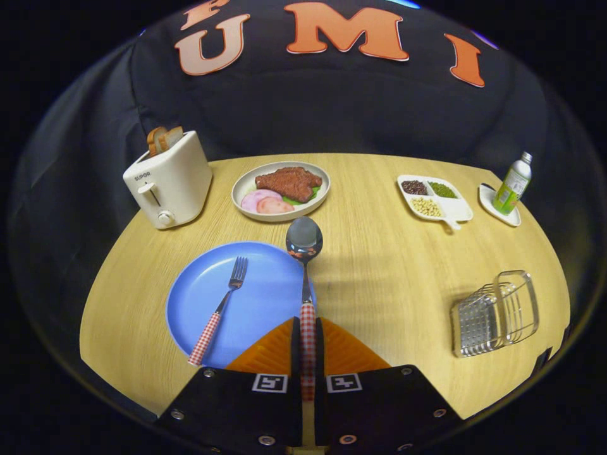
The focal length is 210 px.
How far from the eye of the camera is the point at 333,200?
16.21 inches

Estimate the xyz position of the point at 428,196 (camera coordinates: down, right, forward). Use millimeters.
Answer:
(-76, 260, 373)

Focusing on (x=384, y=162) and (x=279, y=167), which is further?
(x=384, y=162)

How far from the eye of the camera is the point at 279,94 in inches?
20.10

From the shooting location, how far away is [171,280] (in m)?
0.290

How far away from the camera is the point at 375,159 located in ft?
1.796

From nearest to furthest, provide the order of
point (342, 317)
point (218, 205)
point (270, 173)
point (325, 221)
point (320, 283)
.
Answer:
point (342, 317) < point (320, 283) < point (325, 221) < point (218, 205) < point (270, 173)

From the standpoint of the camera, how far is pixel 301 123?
0.588 metres

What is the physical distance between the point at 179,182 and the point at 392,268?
39.7 cm

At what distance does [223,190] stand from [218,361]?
42.3cm

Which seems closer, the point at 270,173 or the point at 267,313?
the point at 267,313

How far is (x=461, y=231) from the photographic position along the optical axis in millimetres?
311

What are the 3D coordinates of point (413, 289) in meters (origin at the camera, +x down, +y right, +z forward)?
(0.097, 0.153, 0.248)

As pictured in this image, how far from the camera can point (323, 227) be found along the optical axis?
35.8 cm

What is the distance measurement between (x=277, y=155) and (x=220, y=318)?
1.758 feet

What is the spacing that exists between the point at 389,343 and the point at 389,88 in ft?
2.265

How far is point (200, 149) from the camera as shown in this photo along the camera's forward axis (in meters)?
0.428

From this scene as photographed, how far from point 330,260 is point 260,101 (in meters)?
0.600

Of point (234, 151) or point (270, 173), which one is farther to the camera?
point (234, 151)

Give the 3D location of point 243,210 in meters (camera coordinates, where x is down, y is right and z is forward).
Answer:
(-0.036, -0.110, 0.371)

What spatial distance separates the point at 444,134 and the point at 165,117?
106.2cm

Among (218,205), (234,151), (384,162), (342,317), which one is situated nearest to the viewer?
(342,317)

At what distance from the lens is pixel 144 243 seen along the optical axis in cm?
35.8
